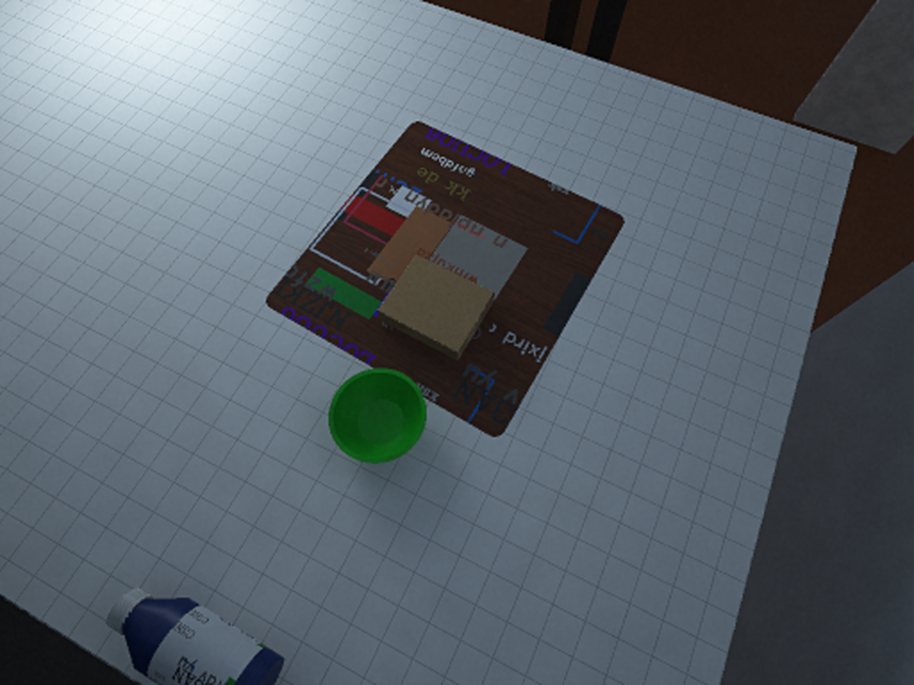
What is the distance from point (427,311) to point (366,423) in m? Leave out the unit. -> 0.12
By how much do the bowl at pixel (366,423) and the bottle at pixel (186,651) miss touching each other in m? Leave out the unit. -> 0.15
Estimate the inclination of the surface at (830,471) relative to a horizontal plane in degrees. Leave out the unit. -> 90
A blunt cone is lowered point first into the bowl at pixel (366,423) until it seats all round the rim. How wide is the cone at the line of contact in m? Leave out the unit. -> 0.08
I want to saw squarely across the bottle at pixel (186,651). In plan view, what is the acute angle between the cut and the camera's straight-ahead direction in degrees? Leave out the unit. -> 27
